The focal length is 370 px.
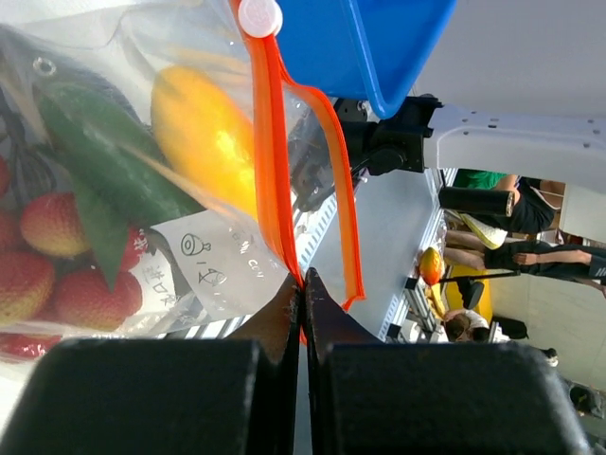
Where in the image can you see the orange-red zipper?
(270, 171)

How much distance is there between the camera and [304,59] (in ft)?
1.334

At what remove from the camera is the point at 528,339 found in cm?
418.9

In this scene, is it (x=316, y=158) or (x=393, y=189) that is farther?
(x=393, y=189)

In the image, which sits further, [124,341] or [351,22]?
[351,22]

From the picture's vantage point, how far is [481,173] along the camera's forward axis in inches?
52.21

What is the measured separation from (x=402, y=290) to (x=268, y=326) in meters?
0.809

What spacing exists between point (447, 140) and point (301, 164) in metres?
0.176

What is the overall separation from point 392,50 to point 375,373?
51.1cm

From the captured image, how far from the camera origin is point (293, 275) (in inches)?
5.24

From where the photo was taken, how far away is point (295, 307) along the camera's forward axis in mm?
101

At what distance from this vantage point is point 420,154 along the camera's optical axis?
431mm

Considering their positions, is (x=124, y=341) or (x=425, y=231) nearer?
(x=124, y=341)

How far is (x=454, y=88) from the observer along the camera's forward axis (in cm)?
73.2

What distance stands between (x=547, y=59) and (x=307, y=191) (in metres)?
0.485

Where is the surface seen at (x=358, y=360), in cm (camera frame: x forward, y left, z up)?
(3.3, -0.5, -1.2)

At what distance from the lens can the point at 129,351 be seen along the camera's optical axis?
0.111 feet

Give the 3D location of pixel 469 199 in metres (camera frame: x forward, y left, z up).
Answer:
(0.950, -0.425, 0.062)
